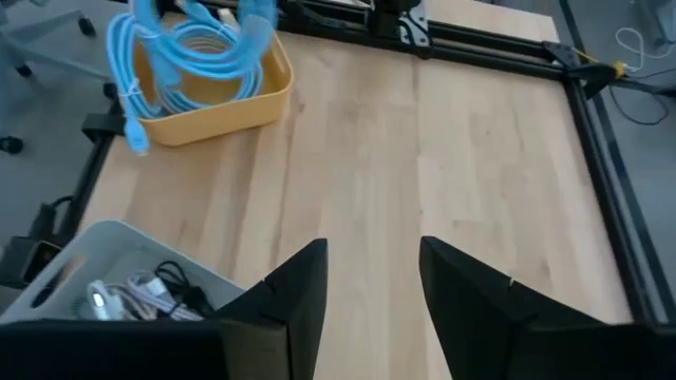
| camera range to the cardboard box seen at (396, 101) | cardboard box not found |
